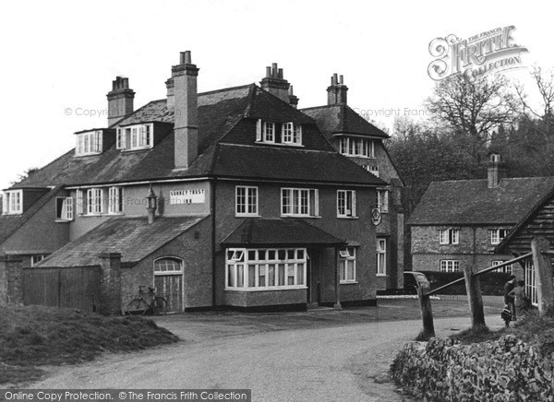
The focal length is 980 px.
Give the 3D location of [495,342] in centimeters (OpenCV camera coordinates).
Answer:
(364, 236, 1634)

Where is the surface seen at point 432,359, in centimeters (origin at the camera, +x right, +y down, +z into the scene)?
(295, 300, 1858)

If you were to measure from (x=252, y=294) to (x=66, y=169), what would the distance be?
16769 mm

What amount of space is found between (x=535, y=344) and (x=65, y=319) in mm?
15650

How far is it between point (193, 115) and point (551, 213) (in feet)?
61.4

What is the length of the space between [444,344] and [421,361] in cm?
93

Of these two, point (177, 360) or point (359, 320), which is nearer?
point (177, 360)

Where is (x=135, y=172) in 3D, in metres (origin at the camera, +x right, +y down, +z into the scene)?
(-6.45, -1.28, 44.59)

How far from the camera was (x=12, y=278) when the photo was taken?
35250 millimetres

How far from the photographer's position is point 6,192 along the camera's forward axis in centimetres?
5084

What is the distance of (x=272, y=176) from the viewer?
41.5 metres

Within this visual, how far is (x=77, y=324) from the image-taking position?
2673cm

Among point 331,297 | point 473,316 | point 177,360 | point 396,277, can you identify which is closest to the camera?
point 473,316

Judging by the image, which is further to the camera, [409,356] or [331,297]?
[331,297]

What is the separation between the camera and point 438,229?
70375 millimetres

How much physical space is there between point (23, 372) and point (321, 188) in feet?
79.4

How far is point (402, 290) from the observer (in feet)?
190

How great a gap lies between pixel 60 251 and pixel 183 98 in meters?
9.11

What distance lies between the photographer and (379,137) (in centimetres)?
5675

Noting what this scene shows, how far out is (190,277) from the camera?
39.5 m

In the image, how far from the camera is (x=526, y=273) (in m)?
27.7

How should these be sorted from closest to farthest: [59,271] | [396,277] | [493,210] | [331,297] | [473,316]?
[473,316], [59,271], [331,297], [396,277], [493,210]

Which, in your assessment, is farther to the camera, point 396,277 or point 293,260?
point 396,277
